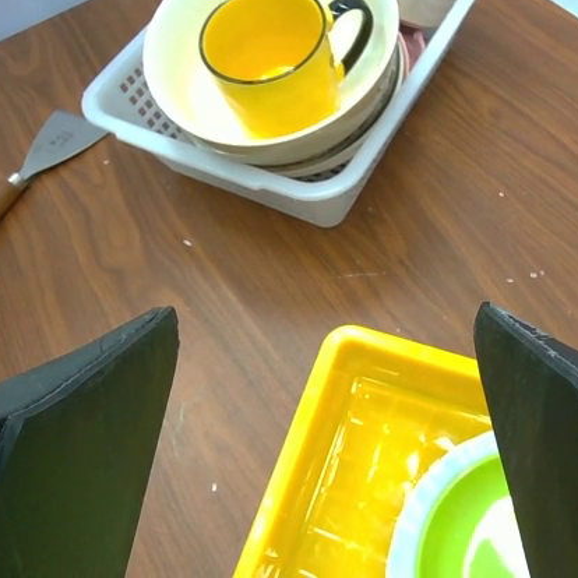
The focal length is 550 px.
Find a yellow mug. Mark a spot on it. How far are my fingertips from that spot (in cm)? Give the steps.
Where the fingertips would meet: at (324, 317), depth ≈ 14.9 cm
Yellow mug: at (267, 55), depth ≈ 42.9 cm
Ahead = object depth - fingertip depth = 42.9 - 14.9 = 28.0 cm
Right of the fingertips ≈ -4.7 cm
Down from the fingertips ≈ -17.2 cm
Total distance = √(ahead² + right² + down²) = √(28.0² + (-4.7)² + (-17.2)²) = 33.2 cm
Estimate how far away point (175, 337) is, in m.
0.147
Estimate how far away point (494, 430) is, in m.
0.132
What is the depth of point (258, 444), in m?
0.395
